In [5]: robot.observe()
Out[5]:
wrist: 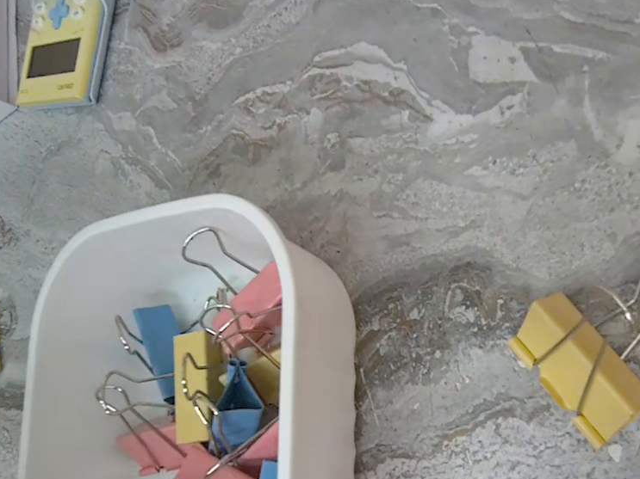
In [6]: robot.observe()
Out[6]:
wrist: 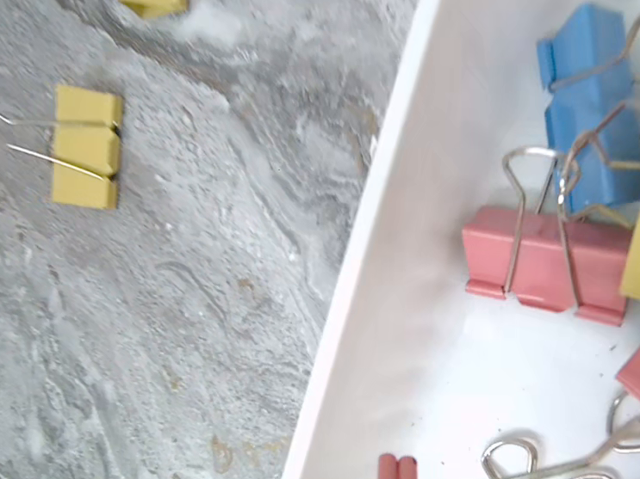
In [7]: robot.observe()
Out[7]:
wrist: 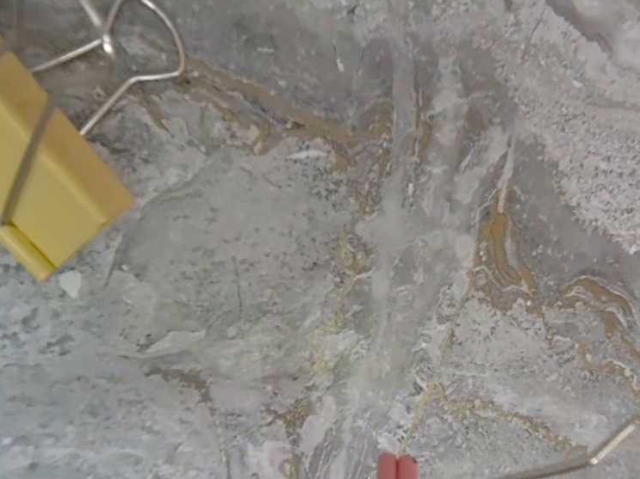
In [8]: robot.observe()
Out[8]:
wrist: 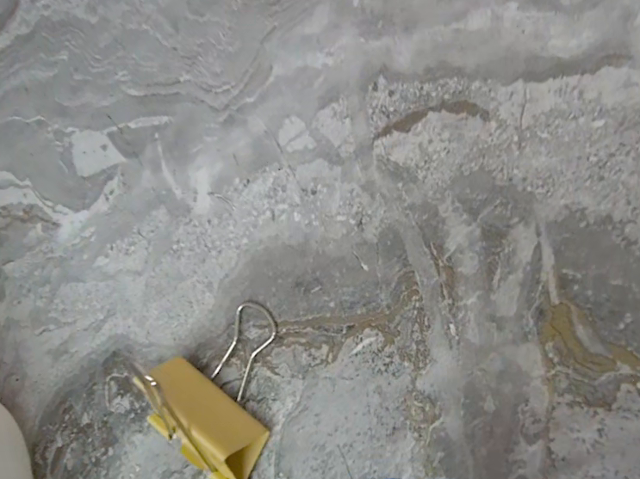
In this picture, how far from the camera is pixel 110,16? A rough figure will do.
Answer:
The depth is 0.29 meters.
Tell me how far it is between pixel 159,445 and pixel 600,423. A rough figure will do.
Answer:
Close to 0.17 meters.
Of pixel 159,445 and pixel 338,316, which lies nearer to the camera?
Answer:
It looks like pixel 338,316 is nearer.
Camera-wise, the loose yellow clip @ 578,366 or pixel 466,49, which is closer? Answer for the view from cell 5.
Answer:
Should be the loose yellow clip @ 578,366.
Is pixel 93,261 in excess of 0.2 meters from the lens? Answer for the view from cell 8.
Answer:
Yes.
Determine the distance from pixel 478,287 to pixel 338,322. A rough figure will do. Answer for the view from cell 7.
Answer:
It's about 0.05 meters.
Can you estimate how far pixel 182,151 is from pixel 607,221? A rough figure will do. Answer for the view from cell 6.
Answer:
Best guess: 0.19 meters.
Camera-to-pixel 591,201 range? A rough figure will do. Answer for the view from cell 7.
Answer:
Around 0.19 meters.
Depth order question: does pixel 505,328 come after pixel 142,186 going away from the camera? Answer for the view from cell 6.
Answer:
No.
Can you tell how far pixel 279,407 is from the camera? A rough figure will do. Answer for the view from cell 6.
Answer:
I'd estimate 0.24 meters.
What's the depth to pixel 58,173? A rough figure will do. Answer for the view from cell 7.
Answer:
Approximately 0.13 meters.
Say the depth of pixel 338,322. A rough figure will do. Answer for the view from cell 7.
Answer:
That's 0.17 meters.
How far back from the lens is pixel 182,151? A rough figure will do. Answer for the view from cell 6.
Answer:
Close to 0.28 meters.
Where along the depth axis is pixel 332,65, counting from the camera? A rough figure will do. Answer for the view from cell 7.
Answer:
Maybe 0.17 meters.
